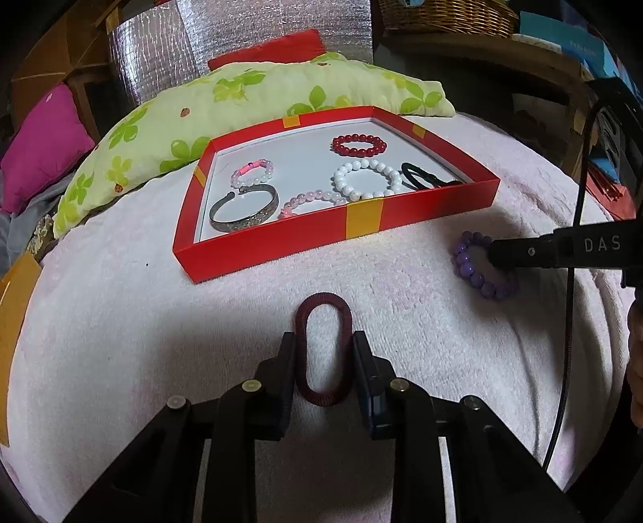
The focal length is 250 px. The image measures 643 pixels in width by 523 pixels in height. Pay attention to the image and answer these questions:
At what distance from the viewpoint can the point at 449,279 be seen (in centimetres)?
14.0

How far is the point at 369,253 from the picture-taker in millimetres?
160

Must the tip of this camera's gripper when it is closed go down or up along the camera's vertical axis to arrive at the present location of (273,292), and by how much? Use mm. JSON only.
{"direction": "up", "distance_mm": 25}

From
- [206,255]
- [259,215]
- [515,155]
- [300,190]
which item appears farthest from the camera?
[515,155]

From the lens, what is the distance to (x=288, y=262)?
0.162 m

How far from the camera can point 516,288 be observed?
128 mm

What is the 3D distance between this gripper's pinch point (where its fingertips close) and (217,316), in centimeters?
6.5

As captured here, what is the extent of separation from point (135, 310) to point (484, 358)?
23.6 centimetres

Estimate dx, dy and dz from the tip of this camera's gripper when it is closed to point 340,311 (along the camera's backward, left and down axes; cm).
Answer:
(-0.4, -1.1, -1.5)

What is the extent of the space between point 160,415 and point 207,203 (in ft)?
0.685

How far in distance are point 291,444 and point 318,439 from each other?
1.2 centimetres

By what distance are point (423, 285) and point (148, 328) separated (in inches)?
7.26

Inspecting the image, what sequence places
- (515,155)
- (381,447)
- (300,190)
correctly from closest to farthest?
1. (381,447)
2. (300,190)
3. (515,155)

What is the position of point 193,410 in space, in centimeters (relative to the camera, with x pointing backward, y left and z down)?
(-6.5, 4.2, 4.4)

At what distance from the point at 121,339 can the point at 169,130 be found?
1.125 feet

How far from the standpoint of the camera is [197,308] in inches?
5.76

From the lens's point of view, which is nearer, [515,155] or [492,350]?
[492,350]

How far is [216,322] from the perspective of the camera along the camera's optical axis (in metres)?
0.139

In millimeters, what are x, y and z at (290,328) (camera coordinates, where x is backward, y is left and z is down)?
(-132, 17, 28)

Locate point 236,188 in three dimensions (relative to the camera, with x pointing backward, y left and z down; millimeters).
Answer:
(-230, 86, -89)

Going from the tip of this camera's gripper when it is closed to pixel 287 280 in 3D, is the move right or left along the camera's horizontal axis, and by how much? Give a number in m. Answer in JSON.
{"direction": "left", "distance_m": 0.021}

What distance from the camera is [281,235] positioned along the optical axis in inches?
5.90

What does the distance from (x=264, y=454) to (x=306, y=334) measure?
0.220 ft

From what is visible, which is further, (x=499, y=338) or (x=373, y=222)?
(x=373, y=222)

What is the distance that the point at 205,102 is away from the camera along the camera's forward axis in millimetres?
302

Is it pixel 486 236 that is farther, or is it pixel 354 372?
pixel 486 236

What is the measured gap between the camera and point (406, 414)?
61mm
